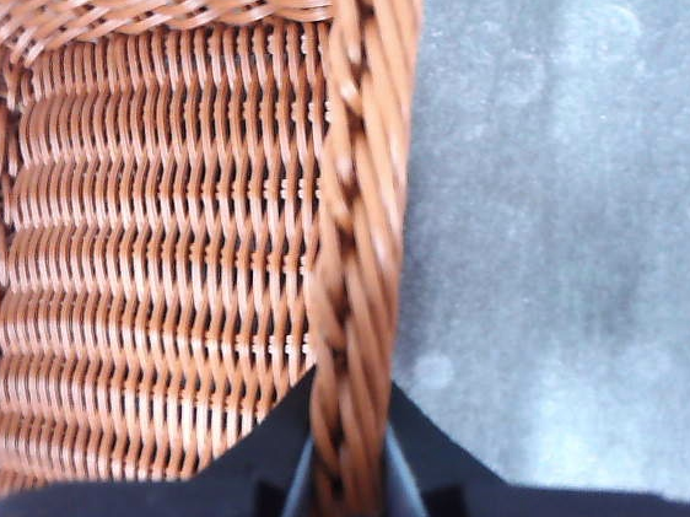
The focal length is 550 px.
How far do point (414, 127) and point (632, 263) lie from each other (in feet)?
0.229

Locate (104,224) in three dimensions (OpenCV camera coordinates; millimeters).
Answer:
(-80, -11, 186)

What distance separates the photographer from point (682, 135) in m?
0.137

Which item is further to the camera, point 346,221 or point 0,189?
point 0,189

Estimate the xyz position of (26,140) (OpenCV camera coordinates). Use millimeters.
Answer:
(-112, -41, 198)

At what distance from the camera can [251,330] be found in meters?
0.163

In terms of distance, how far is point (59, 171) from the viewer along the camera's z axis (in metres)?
0.193

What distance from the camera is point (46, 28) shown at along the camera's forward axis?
186 millimetres

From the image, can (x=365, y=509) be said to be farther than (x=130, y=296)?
No

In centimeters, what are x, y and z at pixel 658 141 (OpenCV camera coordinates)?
(7.9, -2.9, 13.9)

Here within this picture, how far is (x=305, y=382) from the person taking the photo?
11.1 cm

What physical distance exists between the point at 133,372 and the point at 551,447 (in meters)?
0.126

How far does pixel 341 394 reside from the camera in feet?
0.299

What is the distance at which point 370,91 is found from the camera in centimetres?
9.5

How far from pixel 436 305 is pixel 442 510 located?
0.094m

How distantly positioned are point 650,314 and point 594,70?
6.5 centimetres

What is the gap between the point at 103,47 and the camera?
184mm

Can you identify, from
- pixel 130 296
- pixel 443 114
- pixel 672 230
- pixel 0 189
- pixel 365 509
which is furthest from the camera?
pixel 0 189

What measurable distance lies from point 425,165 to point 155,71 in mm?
91

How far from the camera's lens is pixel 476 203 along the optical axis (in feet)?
0.509

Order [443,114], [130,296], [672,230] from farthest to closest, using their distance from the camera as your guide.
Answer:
[130,296], [443,114], [672,230]

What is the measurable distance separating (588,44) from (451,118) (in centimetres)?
3.9

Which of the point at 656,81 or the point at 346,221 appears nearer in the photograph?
the point at 346,221
